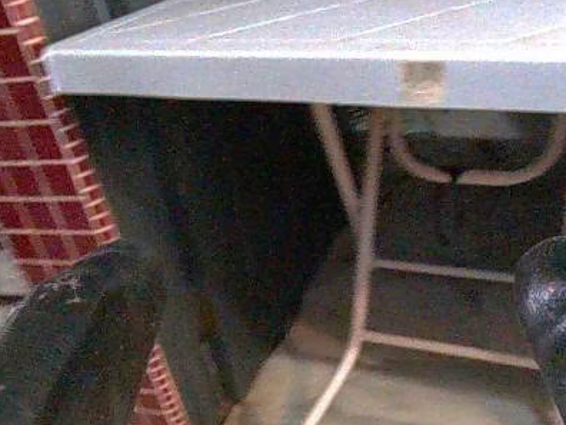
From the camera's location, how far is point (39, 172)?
68.0cm

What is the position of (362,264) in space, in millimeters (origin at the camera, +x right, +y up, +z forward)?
(133, -87, 991)

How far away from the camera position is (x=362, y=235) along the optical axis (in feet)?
3.241

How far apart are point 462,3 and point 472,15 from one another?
0.157 ft

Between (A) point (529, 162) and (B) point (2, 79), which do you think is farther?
(A) point (529, 162)

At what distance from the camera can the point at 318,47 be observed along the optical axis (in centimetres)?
48.8

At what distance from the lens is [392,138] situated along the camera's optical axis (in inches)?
37.24

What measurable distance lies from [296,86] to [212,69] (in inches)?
3.05

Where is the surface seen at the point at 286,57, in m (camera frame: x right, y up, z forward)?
(0.003, 0.124, 0.484)

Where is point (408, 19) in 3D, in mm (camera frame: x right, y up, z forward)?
(112, 173, 536)

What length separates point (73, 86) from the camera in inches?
22.75

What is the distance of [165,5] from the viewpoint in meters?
0.731

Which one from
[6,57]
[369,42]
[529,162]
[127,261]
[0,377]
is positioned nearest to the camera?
[0,377]

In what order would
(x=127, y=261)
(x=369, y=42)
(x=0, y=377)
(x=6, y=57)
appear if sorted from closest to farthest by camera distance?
1. (x=0, y=377)
2. (x=127, y=261)
3. (x=369, y=42)
4. (x=6, y=57)

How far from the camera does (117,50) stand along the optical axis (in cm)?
54.9

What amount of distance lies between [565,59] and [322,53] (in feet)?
0.587

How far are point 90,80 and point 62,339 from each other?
0.540 meters

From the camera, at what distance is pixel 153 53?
53.1cm

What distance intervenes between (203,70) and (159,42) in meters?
0.073

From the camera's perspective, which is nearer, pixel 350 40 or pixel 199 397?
pixel 350 40

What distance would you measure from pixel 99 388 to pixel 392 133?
0.904 m

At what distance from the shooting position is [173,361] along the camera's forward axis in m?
0.881
